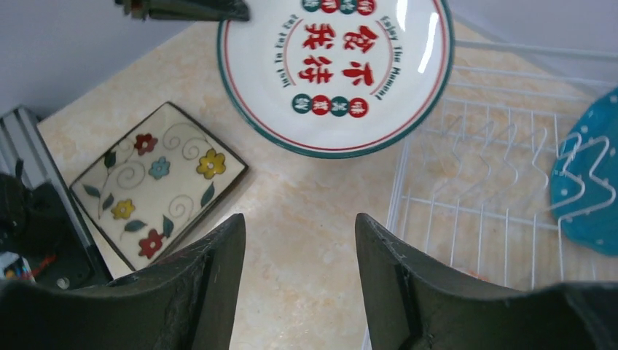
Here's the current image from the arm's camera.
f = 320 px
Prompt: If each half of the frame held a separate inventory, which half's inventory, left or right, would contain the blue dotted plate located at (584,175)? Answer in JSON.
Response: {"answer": "right"}

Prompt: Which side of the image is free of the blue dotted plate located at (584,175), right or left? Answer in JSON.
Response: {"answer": "left"}

